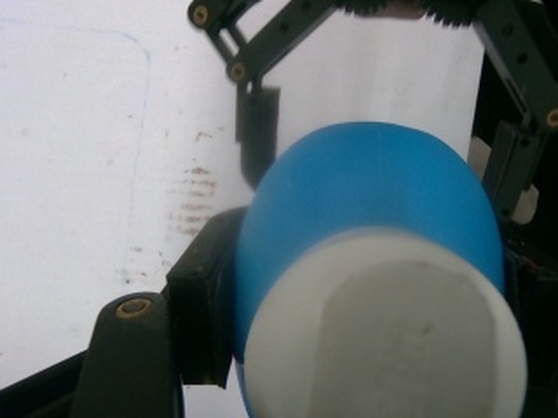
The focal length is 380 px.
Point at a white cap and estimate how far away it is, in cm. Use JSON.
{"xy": [384, 338], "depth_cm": 5.6}
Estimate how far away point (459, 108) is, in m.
0.34
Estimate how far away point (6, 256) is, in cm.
36.3
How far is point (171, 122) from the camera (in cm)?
35.1
